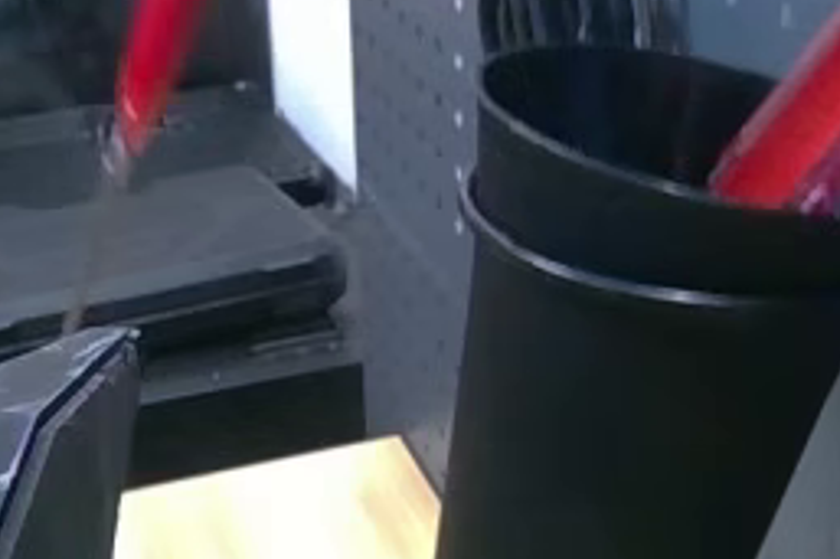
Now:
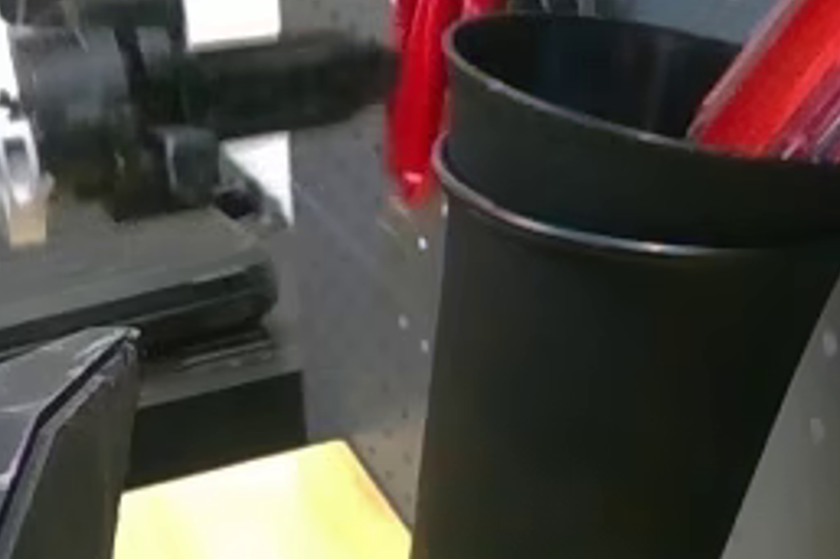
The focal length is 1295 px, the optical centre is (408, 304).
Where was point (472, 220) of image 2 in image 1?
[492, 256]
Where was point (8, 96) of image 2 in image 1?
moved
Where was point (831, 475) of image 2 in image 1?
out of view
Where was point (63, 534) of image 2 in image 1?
on the gripper
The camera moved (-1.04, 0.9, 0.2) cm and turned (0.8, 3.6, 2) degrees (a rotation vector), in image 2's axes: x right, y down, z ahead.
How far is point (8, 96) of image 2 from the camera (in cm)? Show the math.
In image 1: it moved, so can't triangulate
Estimated depth ≈ 35.1 cm
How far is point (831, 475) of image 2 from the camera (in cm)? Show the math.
In image 1: out of view, so can't triangulate
Estimated depth ≈ 31.5 cm
